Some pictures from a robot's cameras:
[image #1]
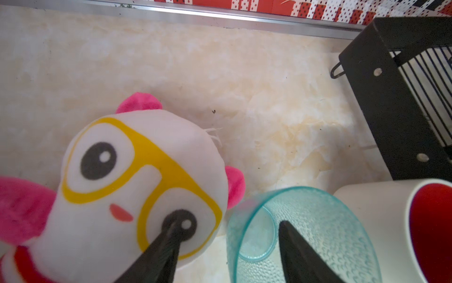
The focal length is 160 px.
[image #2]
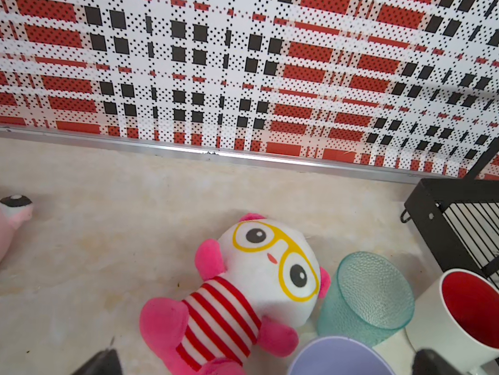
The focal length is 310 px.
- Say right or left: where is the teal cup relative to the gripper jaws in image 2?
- Right.
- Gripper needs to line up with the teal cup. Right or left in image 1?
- Right.
